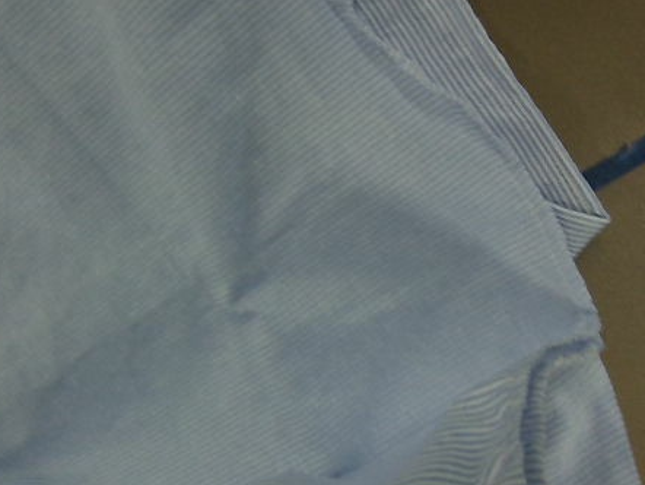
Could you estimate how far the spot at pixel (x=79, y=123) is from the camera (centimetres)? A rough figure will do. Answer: 27
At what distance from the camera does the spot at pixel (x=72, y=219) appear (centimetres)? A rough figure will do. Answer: 28
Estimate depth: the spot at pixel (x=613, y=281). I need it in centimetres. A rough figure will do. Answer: 29
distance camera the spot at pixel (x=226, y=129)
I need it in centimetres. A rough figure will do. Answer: 27
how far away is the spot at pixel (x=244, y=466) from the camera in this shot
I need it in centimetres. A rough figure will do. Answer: 30
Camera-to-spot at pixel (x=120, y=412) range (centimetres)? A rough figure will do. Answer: 31
